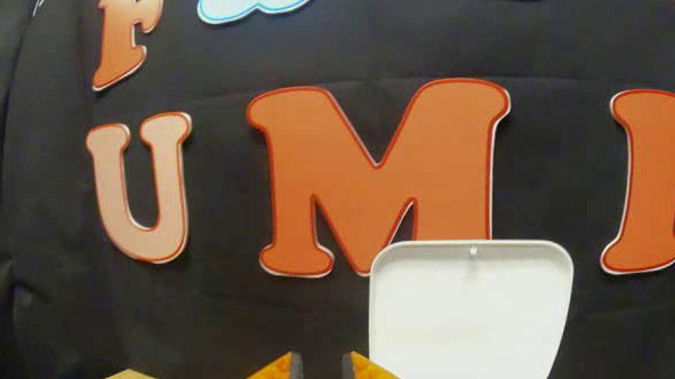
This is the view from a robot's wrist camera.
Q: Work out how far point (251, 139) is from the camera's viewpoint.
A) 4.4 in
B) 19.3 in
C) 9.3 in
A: B)
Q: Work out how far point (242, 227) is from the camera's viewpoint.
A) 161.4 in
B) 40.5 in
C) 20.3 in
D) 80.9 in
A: C)
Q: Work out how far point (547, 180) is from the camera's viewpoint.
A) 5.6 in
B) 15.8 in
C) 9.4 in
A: B)
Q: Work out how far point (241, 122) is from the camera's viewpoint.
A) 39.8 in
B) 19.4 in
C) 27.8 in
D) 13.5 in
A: B)
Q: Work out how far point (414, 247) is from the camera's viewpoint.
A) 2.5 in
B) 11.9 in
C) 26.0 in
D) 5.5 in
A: B)
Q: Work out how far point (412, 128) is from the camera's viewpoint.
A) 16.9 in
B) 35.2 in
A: A)
